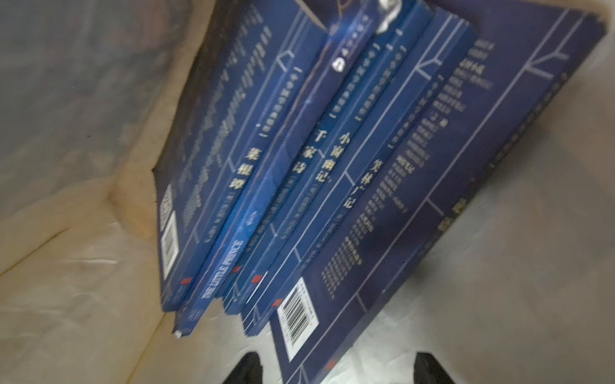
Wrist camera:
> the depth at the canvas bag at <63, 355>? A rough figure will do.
Approx. 16 centimetres
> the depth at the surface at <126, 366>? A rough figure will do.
Approx. 18 centimetres
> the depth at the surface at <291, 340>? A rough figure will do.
Approx. 15 centimetres
